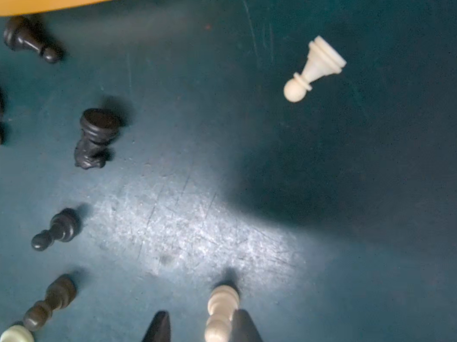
[request] If something is placed just left of the black pawn at x=65, y=225 in the picture, is it on the side of the black pawn at x=65, y=225 that faces the white pawn at x=326, y=62?
Options: no | yes
[reply] no
[request] In a sideways sweep starting at the far right edge of the camera view, does the gripper line up with the white pawn at x=326, y=62 after or before its current spot?
Options: after | before
[reply] before
